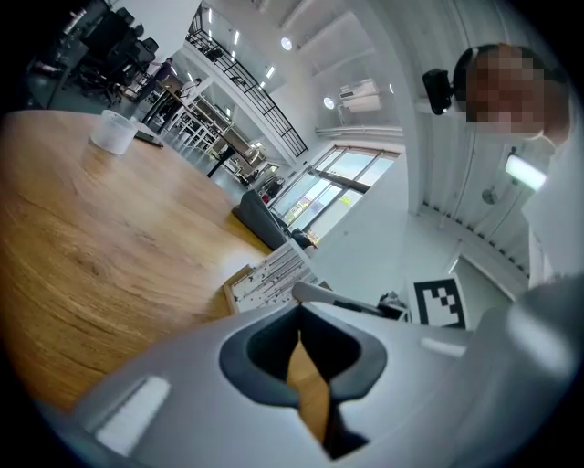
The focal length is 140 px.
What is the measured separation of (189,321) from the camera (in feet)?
0.391

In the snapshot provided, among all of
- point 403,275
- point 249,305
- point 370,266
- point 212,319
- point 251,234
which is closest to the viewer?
point 212,319

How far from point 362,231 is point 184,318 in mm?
2961

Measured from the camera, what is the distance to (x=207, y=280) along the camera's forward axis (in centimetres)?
19.3

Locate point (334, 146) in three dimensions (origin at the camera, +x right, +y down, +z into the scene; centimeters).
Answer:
(173.0, -375.8, 523.5)

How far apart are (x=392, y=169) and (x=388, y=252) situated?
7.198 feet

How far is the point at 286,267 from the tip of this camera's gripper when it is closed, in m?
0.093

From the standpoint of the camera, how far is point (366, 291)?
2108mm

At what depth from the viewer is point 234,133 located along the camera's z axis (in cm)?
467.5

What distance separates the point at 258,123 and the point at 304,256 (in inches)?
237.71

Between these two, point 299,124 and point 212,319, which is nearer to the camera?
point 212,319

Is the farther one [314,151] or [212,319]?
[314,151]

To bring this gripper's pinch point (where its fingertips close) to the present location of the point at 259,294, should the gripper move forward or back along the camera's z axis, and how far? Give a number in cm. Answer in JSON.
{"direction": "forward", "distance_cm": 7.7}

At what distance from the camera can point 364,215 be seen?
279.0 centimetres

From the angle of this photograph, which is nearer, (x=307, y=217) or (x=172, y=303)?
(x=172, y=303)

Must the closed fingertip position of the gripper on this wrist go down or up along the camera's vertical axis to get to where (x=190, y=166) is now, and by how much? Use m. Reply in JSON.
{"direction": "up", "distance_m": 0.366}

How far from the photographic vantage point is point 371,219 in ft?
8.677

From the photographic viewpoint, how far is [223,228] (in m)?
0.375

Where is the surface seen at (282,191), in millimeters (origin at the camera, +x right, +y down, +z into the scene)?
(-419, -1520, 4789)

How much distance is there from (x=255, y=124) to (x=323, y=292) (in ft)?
20.183

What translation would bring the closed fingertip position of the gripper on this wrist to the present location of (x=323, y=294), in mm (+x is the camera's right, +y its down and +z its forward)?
(24, 13, 32)

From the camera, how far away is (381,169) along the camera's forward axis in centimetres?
345.1

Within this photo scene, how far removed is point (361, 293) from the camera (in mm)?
2130

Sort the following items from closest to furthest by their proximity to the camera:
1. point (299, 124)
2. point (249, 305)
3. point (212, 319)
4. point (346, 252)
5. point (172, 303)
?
point (172, 303) → point (212, 319) → point (249, 305) → point (346, 252) → point (299, 124)

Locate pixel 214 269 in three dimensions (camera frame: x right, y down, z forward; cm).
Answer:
(-14.4, 6.4, 22.6)

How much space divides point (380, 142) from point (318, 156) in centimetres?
245.6

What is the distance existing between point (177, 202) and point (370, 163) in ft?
16.023
